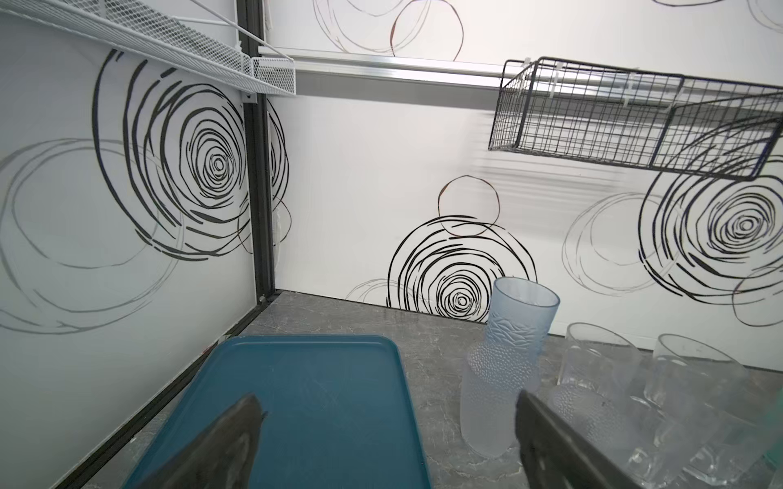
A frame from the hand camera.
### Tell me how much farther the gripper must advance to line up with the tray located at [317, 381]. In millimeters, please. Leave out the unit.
200

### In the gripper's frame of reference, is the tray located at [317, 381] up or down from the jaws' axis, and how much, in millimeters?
234 down

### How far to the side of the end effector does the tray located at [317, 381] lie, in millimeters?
95 to the left

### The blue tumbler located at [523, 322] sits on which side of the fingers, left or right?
right

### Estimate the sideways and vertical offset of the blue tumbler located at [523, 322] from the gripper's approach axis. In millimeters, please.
175 to the right; 148 down

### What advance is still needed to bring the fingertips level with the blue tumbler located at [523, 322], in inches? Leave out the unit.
8.3

